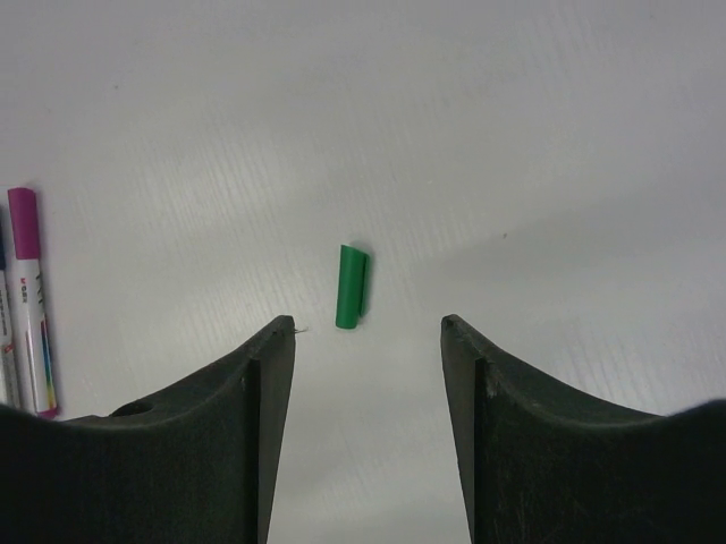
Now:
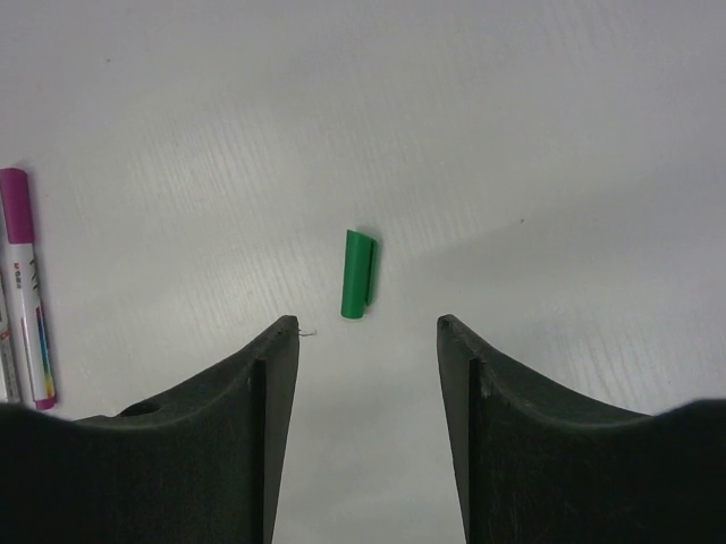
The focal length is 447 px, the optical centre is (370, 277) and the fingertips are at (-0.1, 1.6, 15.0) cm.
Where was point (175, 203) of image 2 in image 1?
[177, 221]
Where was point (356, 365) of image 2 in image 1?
[350, 374]
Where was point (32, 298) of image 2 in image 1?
[37, 312]
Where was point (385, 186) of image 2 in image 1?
[377, 203]
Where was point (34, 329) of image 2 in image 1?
[38, 342]
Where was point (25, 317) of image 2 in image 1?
[30, 331]
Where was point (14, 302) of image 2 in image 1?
[19, 315]
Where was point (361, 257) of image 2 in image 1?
[355, 270]
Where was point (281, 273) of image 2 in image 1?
[279, 287]
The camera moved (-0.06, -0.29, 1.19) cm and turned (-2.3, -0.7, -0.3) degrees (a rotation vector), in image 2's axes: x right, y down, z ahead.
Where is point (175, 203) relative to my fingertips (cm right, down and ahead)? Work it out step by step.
Match in image 1: (177, 221)
Lens distortion: small
Corrected for the turn = (177, 221) rotated by (2.3, 0.7, 0.3) degrees = (183, 202)
Disparity in x = 183 − 175 = 8 px, too small to triangulate
Depth by eye ≈ 23.5 cm
Right of the camera ≈ -10.4 cm
Down from the camera ≈ -4.0 cm
Offset = (right, down, depth) − fingertips = (-10.4, -4.0, 23.5) − (-0.1, 1.6, 15.0) = (-10.3, -5.6, 8.5) cm
Would closing now pinch that exact spot? no
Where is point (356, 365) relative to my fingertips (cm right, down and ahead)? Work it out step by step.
Match in image 1: (350, 374)
Lens distortion: small
Corrected for the turn = (350, 374) rotated by (2.3, 0.7, 0.3) degrees = (355, 355)
Disparity in y = 355 − 365 = -10 px
Pixels from centre = 355 − 277 = 78 px
Depth = (focal length × move down − pixels from centre × move ahead) ÷ disparity = (447 × (-0.29) − 78 × 1.19) ÷ (-10) = (-129.63 − 92.82) ÷ (-10) = -222.45 ÷ (-10) = 22.2 cm
Right of the camera = (x − centre x) × depth ÷ focal length = (356 − 370) × 22.2 ÷ 447 = -0.7 cm
Down from the camera = (y − centre y) × depth ÷ focal length = (365 − 277) × 22.2 ÷ 447 = 4.4 cm
Offset = (right, down, depth) − fingertips = (-0.7, 4.4, 22.2) − (-0.1, 1.6, 15.0) = (-0.6, 2.8, 7.2) cm
Would closing now pinch that exact spot? no
